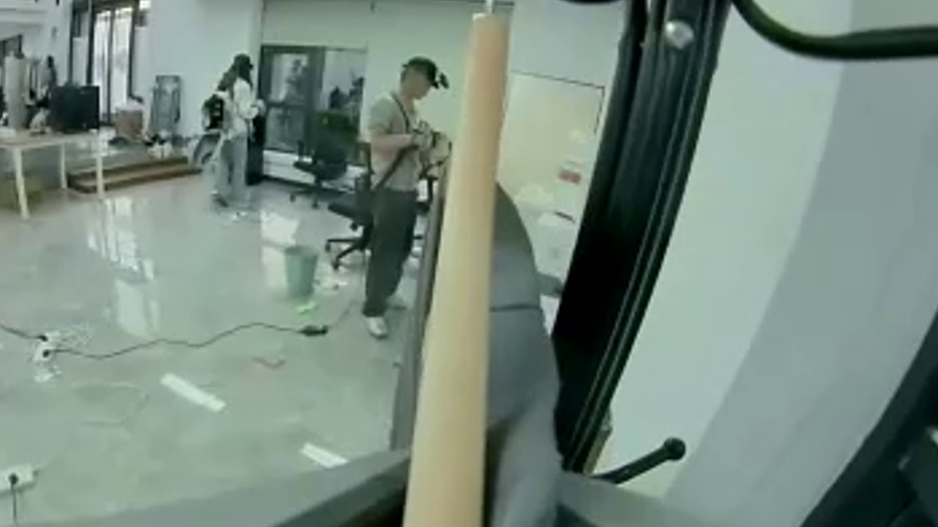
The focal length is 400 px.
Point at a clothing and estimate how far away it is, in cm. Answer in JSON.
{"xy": [396, 205], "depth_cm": 233.2}
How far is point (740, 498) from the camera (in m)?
0.397
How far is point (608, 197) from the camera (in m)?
0.208
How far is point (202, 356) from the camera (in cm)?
179.9
